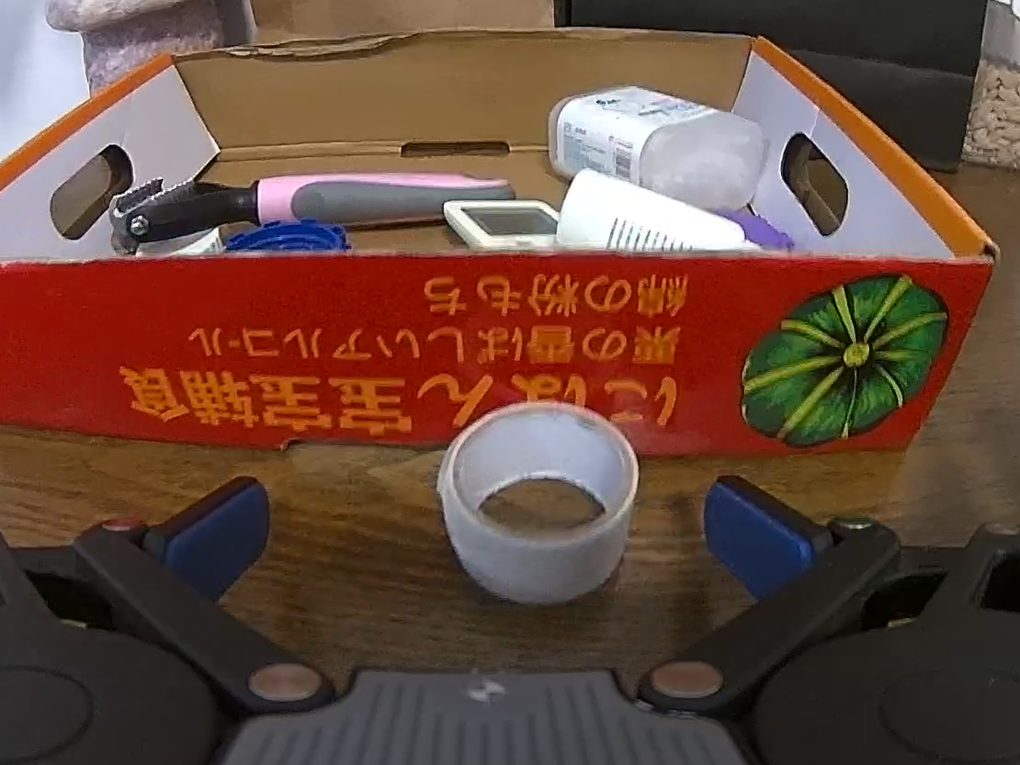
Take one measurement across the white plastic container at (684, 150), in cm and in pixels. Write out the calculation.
Actual span ≈ 10.2 cm
Opposite edges: (549, 118), (762, 169)
Span in the image = √((762 − 549)² + (169 − 118)²) = 219 px
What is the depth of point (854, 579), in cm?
7.6
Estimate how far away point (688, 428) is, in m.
0.18
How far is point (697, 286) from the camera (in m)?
0.15
